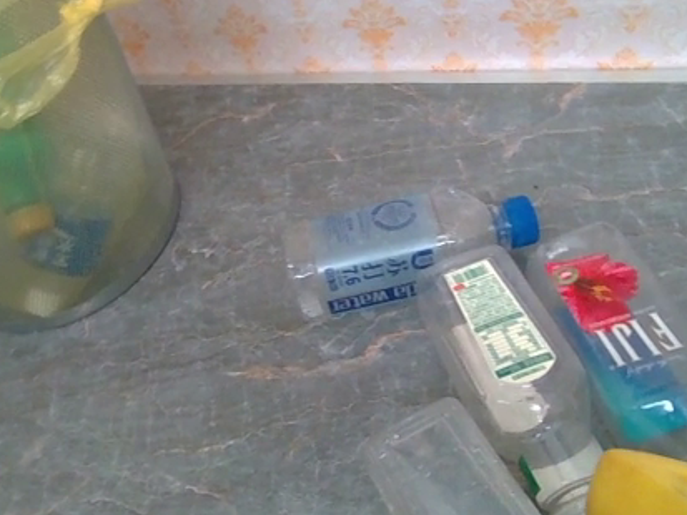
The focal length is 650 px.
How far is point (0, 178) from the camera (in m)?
0.407
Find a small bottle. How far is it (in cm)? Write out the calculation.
Location: (351, 259)
Endpoints: (290, 275), (536, 215)
Apparent span = √((536 - 290)² + (275 - 215)²) = 253 px
Real span ≈ 15.7 cm
Distance = focal length × real span / apparent span = 650 × 15.7 / 253 = 40.3 cm
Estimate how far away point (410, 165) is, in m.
0.522
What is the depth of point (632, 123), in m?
0.485
